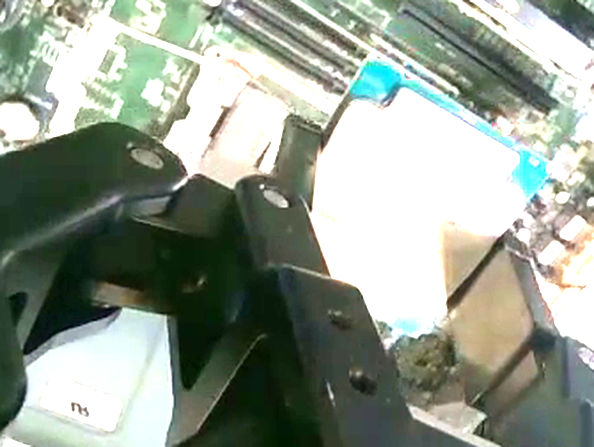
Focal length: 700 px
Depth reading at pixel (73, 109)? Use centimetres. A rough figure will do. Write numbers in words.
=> Thirty-two centimetres
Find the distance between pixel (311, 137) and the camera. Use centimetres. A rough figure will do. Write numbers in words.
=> Fourteen centimetres
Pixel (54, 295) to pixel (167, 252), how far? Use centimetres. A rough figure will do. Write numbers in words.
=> Two centimetres
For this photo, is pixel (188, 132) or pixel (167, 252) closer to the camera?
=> Pixel (167, 252)
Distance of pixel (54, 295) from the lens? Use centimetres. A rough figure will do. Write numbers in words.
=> Nine centimetres
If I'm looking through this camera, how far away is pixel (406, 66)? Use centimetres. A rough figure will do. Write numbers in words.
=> Thirty-three centimetres
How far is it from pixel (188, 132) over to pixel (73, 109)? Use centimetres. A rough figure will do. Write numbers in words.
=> Five centimetres
